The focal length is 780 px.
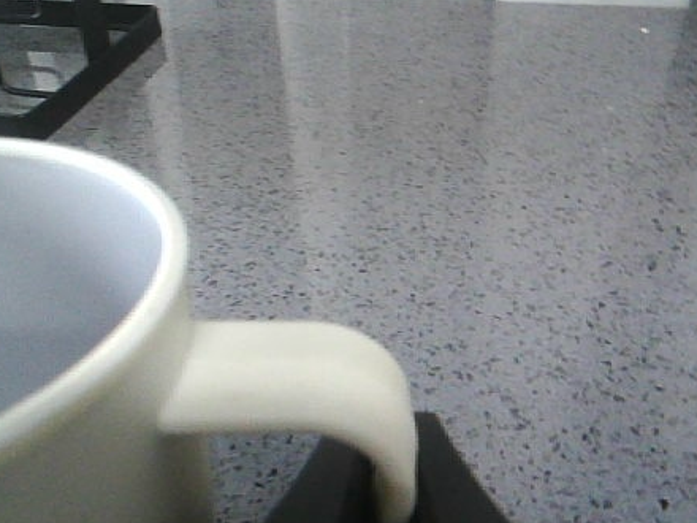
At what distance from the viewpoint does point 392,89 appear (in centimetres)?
36.5

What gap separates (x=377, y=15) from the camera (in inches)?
17.52

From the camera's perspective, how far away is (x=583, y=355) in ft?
0.709

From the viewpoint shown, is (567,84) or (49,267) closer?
(49,267)

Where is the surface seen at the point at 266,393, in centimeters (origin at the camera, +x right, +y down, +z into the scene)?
(-0.9, 1.4, 8.4)

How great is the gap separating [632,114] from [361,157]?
120 mm

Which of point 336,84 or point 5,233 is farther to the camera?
point 336,84

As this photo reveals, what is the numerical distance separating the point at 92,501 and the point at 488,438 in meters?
0.133

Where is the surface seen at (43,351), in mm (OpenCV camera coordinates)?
(-47, 14, 124)

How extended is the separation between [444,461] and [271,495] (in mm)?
98

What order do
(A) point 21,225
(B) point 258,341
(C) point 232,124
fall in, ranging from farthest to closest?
1. (C) point 232,124
2. (A) point 21,225
3. (B) point 258,341

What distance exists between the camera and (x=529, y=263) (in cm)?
25.2

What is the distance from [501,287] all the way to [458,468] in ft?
0.503

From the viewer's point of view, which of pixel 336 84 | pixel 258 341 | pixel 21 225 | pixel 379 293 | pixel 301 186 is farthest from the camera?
pixel 336 84

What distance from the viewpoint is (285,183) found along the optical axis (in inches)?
11.86

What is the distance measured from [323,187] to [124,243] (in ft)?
0.629

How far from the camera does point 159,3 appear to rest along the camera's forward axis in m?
0.476

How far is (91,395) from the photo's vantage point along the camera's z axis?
7.3cm

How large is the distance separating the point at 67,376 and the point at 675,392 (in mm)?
174

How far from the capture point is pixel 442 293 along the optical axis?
242mm

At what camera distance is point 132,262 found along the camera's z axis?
0.108 metres

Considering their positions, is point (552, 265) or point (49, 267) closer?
point (49, 267)

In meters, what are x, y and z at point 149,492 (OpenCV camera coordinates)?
(-0.022, 0.025, 0.086)
